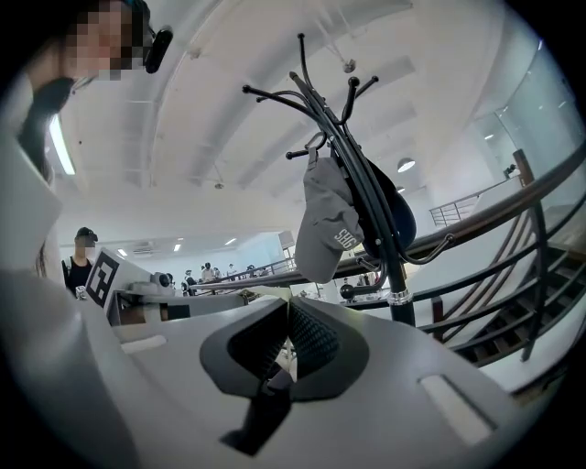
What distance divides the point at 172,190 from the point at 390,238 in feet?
14.826

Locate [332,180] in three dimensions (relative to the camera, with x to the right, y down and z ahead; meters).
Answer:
(0.079, -0.098, 0.251)

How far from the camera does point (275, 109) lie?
2.130m

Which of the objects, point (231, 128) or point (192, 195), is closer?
point (231, 128)

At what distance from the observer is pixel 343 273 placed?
2.051 feet

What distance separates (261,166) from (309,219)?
3.857 m

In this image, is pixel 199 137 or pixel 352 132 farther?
pixel 352 132

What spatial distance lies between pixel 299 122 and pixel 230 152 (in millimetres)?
1705

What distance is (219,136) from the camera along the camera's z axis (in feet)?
7.452

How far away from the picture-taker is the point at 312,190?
255mm

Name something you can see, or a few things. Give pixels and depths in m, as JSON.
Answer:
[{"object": "grey cap", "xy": [329, 228], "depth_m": 0.238}]

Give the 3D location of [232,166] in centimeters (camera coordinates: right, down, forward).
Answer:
(-152.7, -168.1, 319.4)

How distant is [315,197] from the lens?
247mm

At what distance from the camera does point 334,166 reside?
0.271 metres

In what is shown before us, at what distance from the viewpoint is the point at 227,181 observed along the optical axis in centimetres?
368.8

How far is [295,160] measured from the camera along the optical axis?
367.3 cm

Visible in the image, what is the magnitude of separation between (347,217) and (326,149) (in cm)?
20.2

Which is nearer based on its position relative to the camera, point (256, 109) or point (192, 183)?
point (256, 109)
